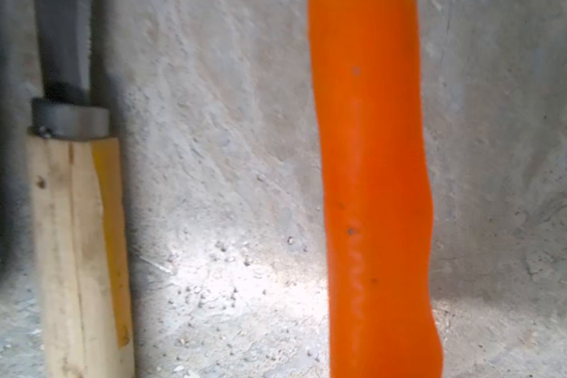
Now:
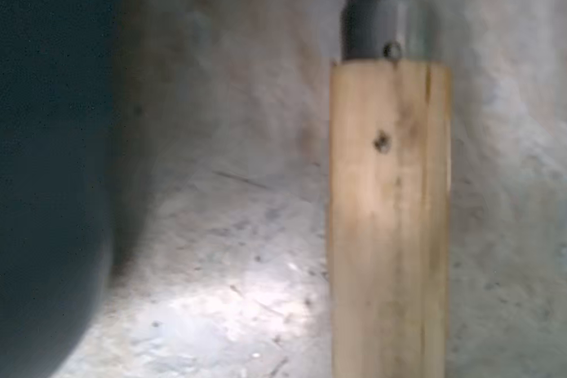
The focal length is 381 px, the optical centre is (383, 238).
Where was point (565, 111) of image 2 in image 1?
[270, 145]
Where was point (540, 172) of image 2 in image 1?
[261, 185]
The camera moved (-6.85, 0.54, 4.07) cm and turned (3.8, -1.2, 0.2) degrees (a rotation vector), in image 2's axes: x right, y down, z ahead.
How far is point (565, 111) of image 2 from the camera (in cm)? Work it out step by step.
Match in image 1: (270, 145)
Lens distortion: small, but non-square pixels can throw off triangulation
Estimated depth ≈ 7.7 cm
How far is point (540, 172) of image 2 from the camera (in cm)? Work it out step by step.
Match in image 1: (261, 185)
Lens distortion: small
With the camera's turn undone = (261, 185) rotated by (-3.8, 1.2, -0.2) degrees = (270, 211)
Disparity in x = 270 − 540 = -270 px
Pixels from centre = 270 − 383 = -113 px
Depth = (focal length × move right − pixels from centre × move ahead) ÷ disparity = (381 × (-6.85) − (-113) × 4.07) ÷ (-270) = (-2609.85 − (-459.91)) ÷ (-270) = -2149.94 ÷ (-270) = 8.0 cm
